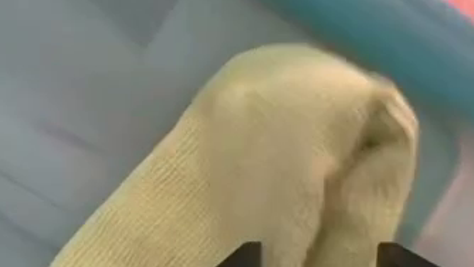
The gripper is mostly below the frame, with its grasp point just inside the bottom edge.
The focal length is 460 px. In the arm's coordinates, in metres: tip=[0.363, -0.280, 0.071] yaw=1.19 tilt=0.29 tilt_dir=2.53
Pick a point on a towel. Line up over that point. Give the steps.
Towel: pixel (278, 169)
Where the gripper would land: (312, 230)
Error right in the picture ≈ -0.011 m
Error up in the picture ≈ 0.019 m
Picture right, in the arm's axes = (cos(yaw), sin(yaw)) = (cos(1.19), sin(1.19)) = (0.372, 0.928)
Picture up, in the arm's axes = (-sin(yaw), cos(yaw)) = (-0.928, 0.372)
Move = error right · picture right + error up · picture up = -0.011 · (0.372, 0.928) + 0.019 · (-0.928, 0.372) = (-0.022, -0.003) m
Target = tip + move = (0.363, -0.280) + (-0.022, -0.003) = (0.341, -0.283) m
Length of the move = √((-0.022)² + (-0.003)²) = 0.022 m
Lined up already (within 0.02 m)? 0.022 ≥ 0.02, so no
